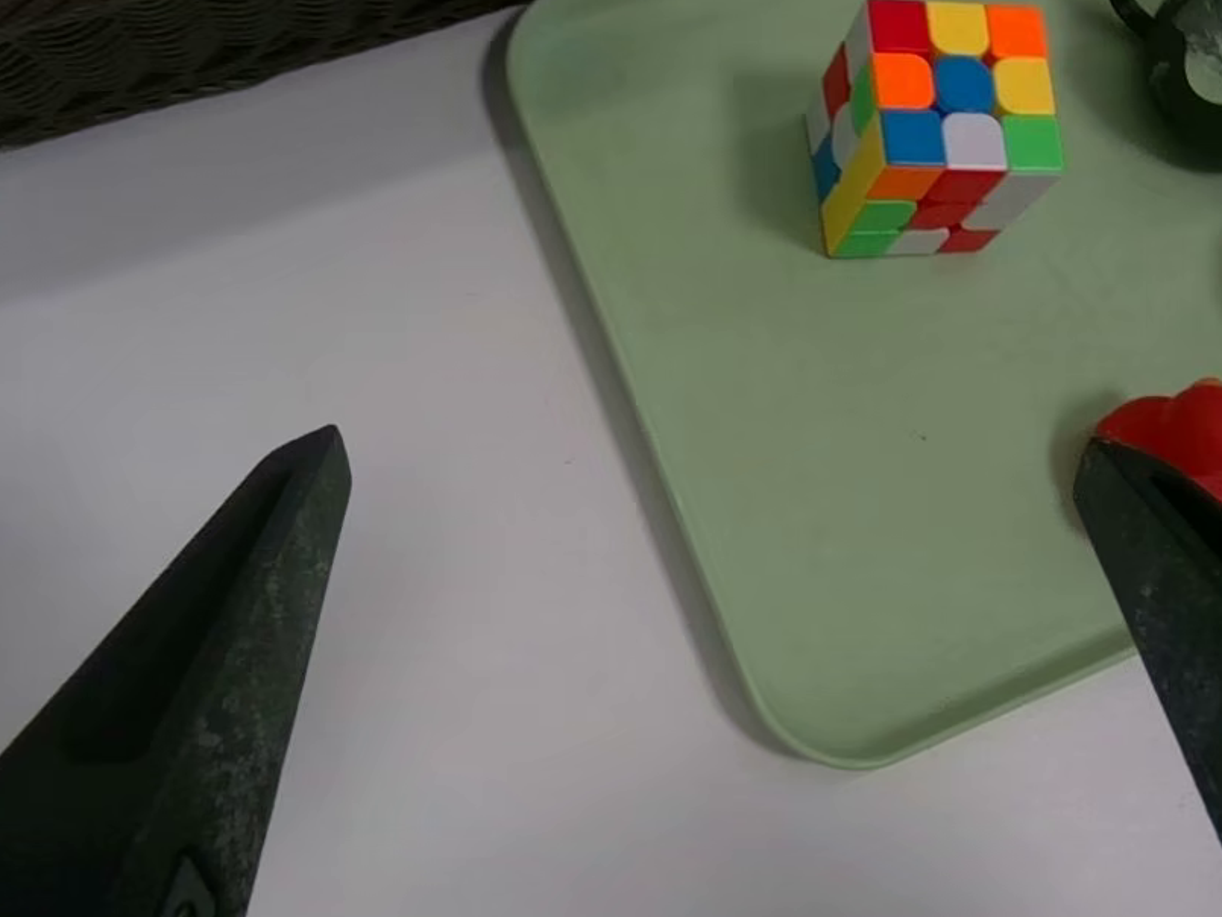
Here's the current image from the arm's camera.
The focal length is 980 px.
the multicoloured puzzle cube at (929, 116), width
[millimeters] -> 76 millimeters
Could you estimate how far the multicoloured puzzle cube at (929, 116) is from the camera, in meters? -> 0.276 meters
